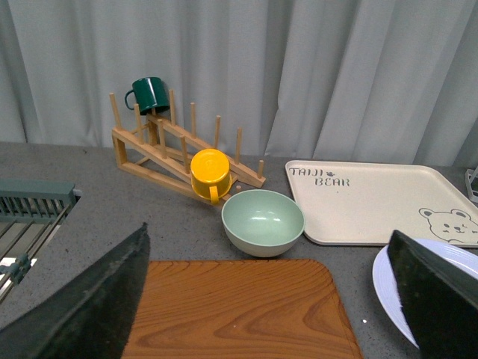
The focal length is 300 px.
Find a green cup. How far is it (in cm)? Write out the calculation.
Location: (148, 89)
Edge pixels: (143, 79), (148, 110)
Span in the image = √((148 − 143)² + (110 − 79)²) = 31 px
Real span ≈ 7.0 cm
Distance from the camera = focal length × real span ÷ span in the image = 300 × 7.0 ÷ 31 = 67.7 cm
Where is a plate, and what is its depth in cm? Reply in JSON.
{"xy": [457, 256], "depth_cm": 47.4}
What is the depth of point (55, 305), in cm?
6.4
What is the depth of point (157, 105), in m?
0.67
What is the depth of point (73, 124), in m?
0.73
